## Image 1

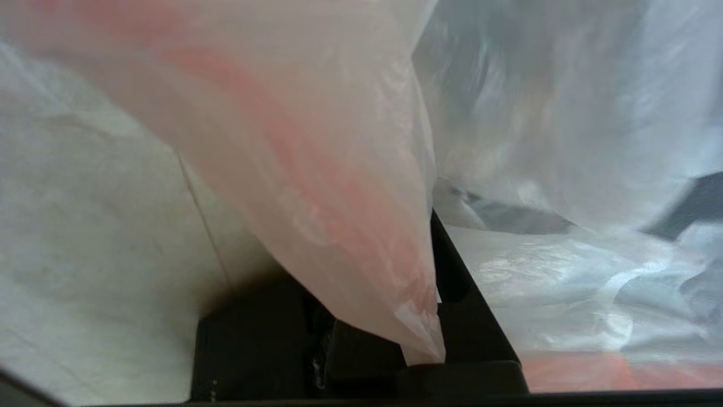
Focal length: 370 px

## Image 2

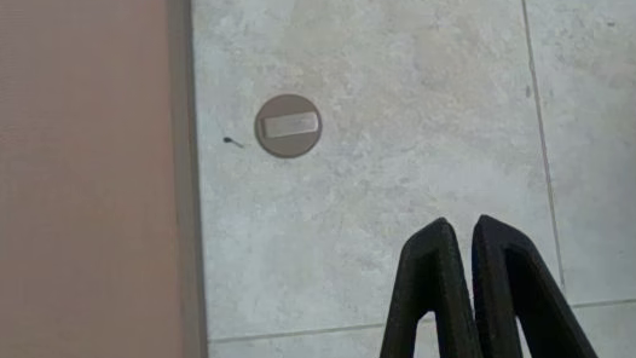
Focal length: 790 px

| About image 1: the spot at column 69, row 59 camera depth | 12.0 inches |
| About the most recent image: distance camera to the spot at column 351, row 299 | 25.6 inches |
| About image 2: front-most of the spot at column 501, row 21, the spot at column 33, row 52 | the spot at column 33, row 52 |
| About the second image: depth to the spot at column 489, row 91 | 27.4 inches |
